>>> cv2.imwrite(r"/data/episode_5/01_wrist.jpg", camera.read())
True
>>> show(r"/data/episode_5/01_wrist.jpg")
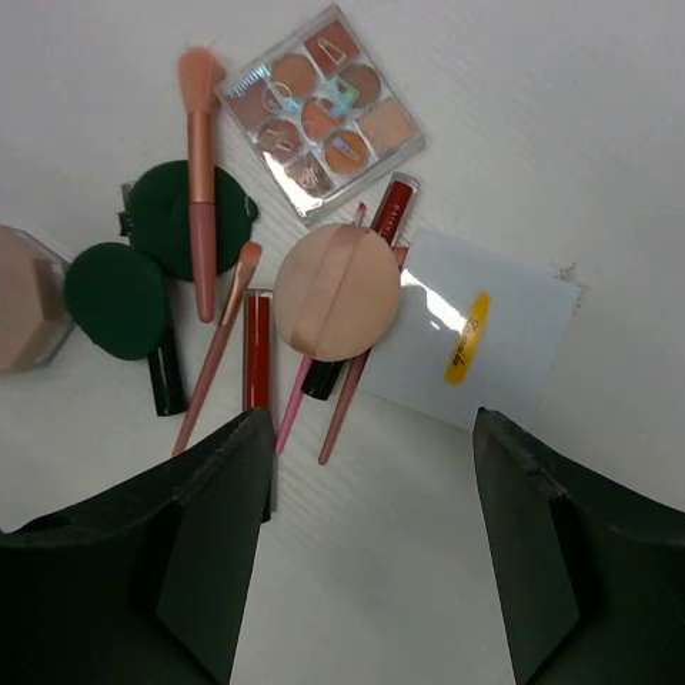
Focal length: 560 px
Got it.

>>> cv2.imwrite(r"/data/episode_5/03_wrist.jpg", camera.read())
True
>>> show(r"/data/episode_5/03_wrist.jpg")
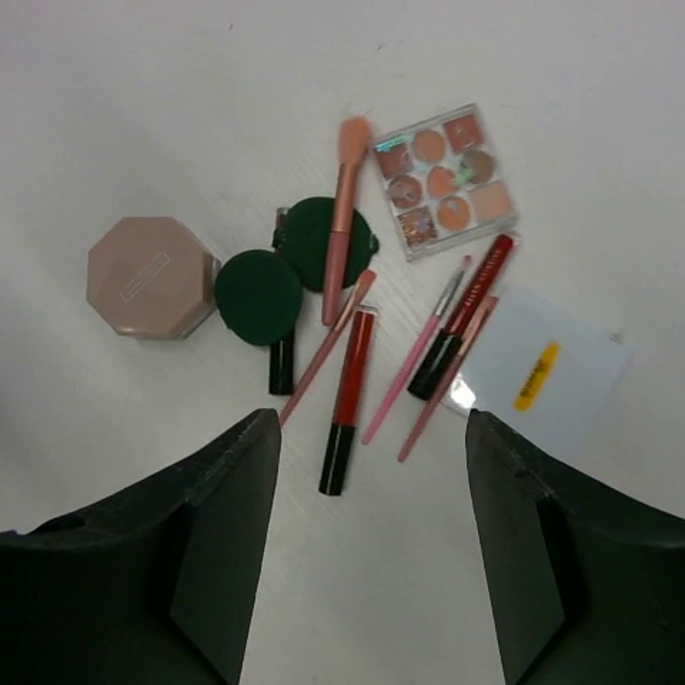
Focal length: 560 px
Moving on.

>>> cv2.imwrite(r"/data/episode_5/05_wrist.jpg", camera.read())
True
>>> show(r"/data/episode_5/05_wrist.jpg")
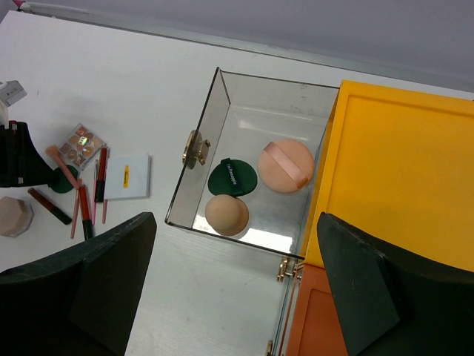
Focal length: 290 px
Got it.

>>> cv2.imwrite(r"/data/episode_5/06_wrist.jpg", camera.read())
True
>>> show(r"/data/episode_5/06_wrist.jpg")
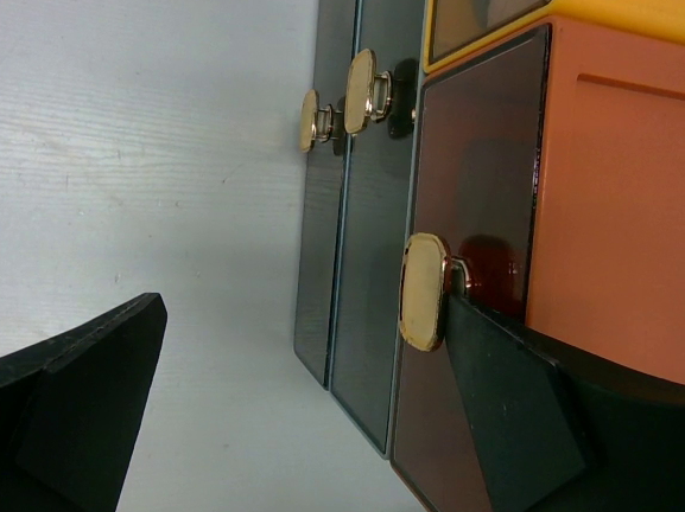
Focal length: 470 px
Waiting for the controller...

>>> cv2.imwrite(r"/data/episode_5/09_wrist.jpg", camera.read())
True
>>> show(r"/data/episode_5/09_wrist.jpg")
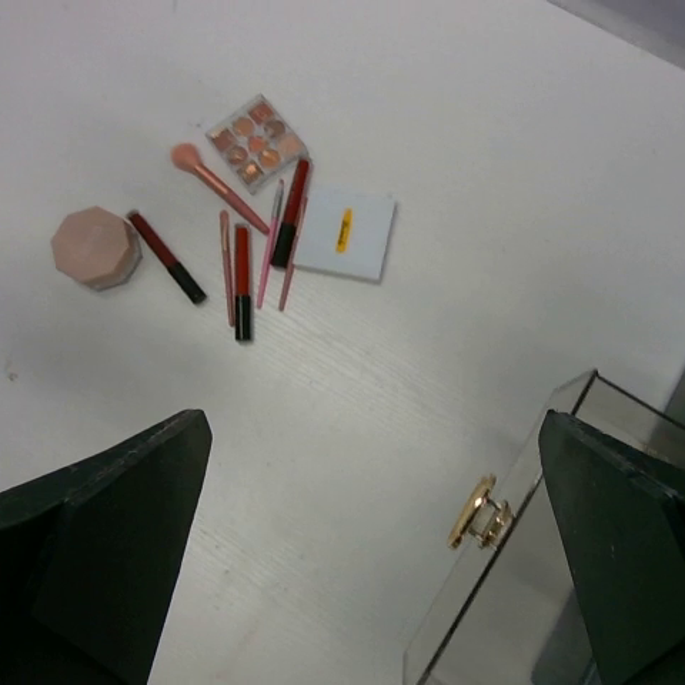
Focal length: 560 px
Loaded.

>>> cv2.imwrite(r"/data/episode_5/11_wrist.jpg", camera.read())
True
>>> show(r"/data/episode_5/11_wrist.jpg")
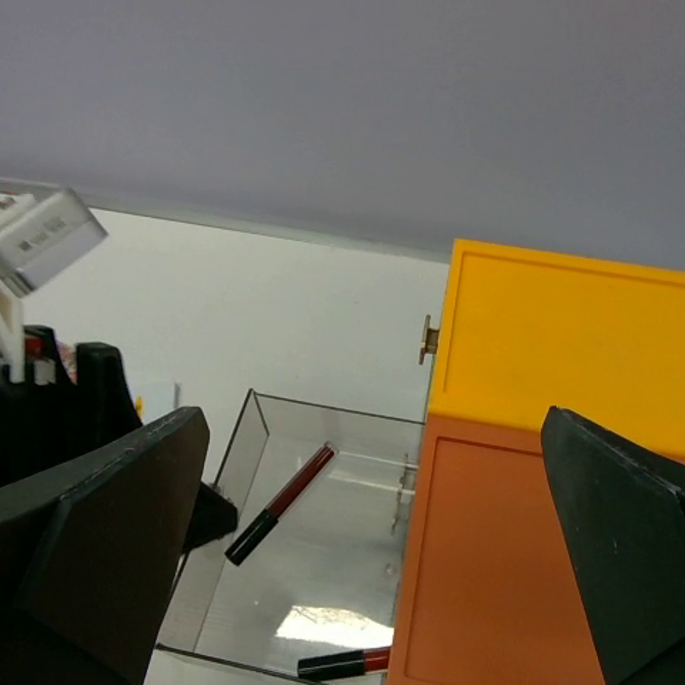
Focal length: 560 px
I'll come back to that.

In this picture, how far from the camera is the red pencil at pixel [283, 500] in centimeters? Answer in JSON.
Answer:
{"answer_cm": 39.1}
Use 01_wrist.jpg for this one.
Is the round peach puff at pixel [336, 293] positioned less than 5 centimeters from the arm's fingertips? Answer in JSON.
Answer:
{"answer": false}
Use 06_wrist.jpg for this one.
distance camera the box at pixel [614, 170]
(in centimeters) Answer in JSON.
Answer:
{"answer_cm": 13.3}
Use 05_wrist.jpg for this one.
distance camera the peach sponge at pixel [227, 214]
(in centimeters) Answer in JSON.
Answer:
{"answer_cm": 26.4}
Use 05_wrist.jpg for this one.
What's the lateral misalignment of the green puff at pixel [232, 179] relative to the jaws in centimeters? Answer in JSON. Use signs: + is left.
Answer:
{"left_cm": 0.3}
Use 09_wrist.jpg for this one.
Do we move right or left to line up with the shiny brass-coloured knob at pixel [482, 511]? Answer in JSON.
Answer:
{"answer": "right"}
